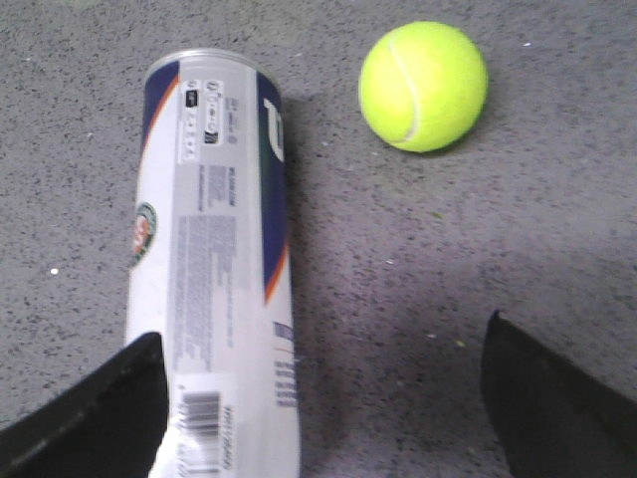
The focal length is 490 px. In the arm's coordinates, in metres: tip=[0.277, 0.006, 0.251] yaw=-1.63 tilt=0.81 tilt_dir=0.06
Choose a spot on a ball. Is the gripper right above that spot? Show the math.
Ball: pixel (423, 80)
Going straight down, the gripper lands at: (365, 412)
Offset right in the image ≈ 0.041 m
Offset up in the image ≈ 0.147 m
Image right, in the arm's axes = (cos(yaw), sin(yaw)) = (cos(-1.63), sin(-1.63)) = (-0.059, -0.998)
Image up, in the arm's axes = (-sin(yaw), cos(yaw)) = (0.998, -0.059)
Move = offset right · image right + offset up · image up = 0.041 · (-0.059, -0.998) + 0.147 · (0.998, -0.059) = (0.144, -0.050) m
New position = tip + move = (0.277, 0.006) + (0.144, -0.050) = (0.421, -0.044) m
Length of the move = √(0.144² + (-0.050)²) = 0.152 m
Lined up (within 0.02 m)? 0.152 ≥ 0.02, so no
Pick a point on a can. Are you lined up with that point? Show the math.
Can: pixel (211, 268)
Going straight down, the gripper lands at: (365, 412)
Offset right in the image ≈ -0.056 m
Offset up in the image ≈ 0.053 m
Image right, in the arm's axes = (cos(yaw), sin(yaw)) = (cos(-1.63), sin(-1.63)) = (-0.059, -0.998)
Image up, in the arm's axes = (-sin(yaw), cos(yaw)) = (0.998, -0.059)
Move = offset right · image right + offset up · image up = -0.056 · (-0.059, -0.998) + 0.053 · (0.998, -0.059) = (0.056, 0.053) m
New position = tip + move = (0.277, 0.006) + (0.056, 0.053) = (0.333, 0.059) m
Length of the move = √(0.056² + 0.053²) = 0.077 m
Lined up (within 0.02 m)? 0.077 ≥ 0.02, so no
